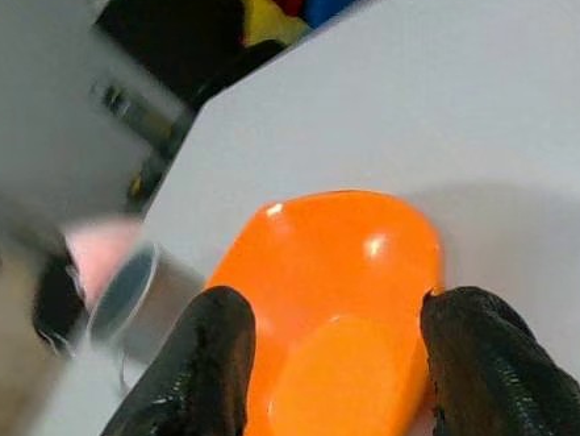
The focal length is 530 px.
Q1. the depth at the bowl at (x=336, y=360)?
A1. roughly 285 mm

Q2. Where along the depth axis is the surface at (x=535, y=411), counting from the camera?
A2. roughly 62 mm

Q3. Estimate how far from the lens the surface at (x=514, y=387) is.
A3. roughly 65 mm

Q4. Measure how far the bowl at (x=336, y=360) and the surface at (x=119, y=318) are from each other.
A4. roughly 183 mm

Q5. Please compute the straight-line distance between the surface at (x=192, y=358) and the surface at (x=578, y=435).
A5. roughly 48 mm

